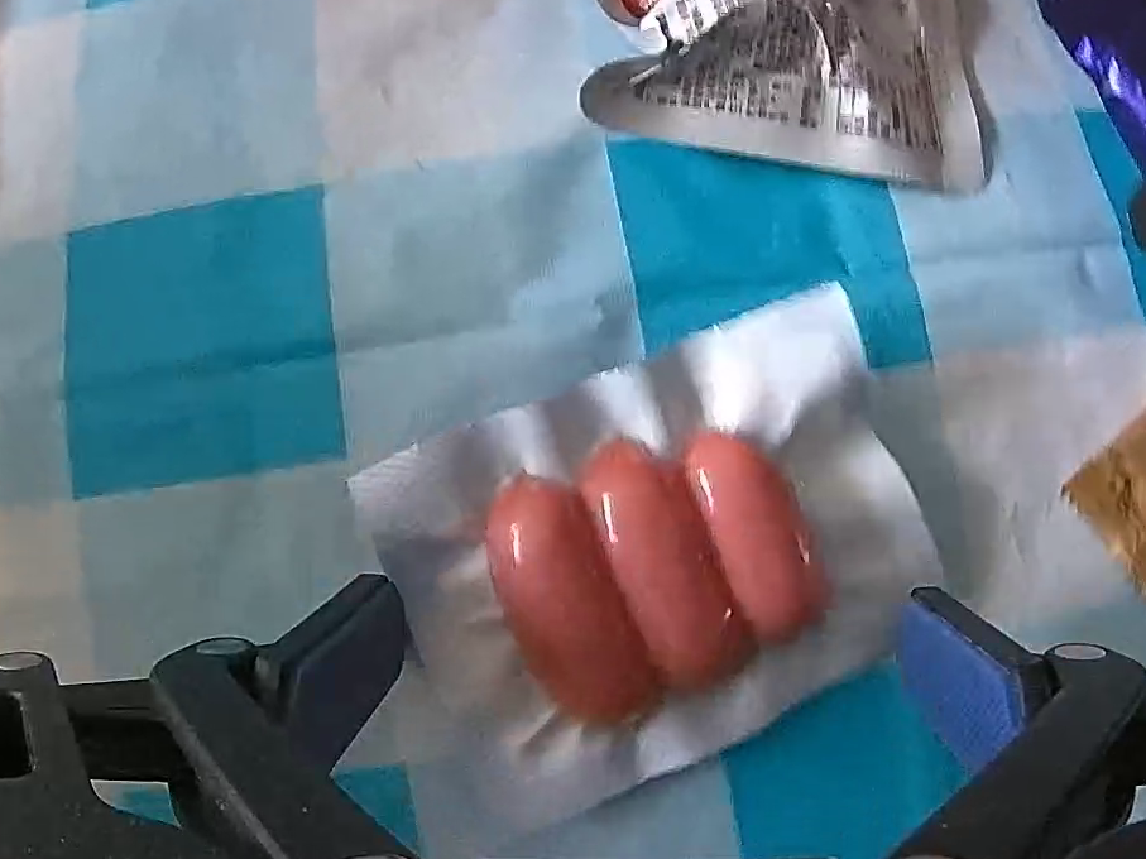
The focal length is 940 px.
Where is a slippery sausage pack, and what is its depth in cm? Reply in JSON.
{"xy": [645, 542], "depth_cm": 15.1}
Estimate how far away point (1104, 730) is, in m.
0.08
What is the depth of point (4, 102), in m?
0.16
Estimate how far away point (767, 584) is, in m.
0.15
